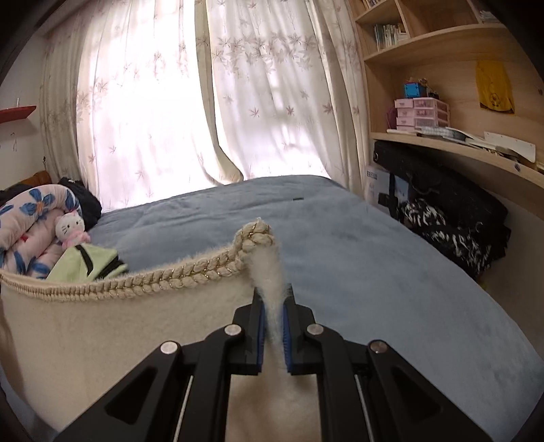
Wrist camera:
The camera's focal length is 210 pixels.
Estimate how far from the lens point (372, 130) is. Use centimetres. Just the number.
96.1
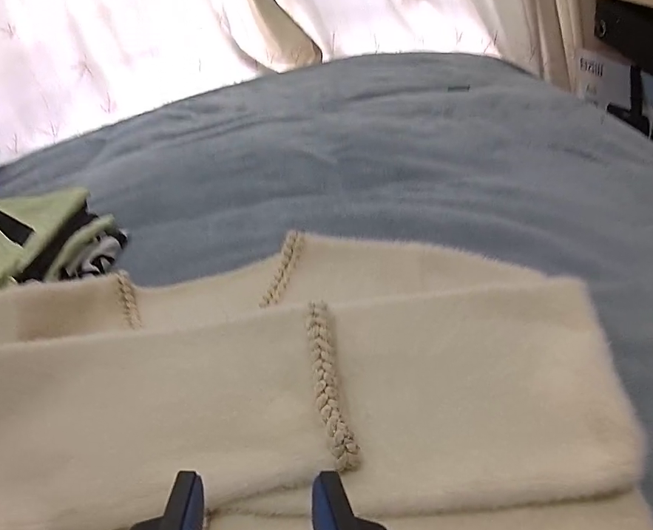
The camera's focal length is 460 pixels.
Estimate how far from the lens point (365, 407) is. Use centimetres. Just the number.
26.8
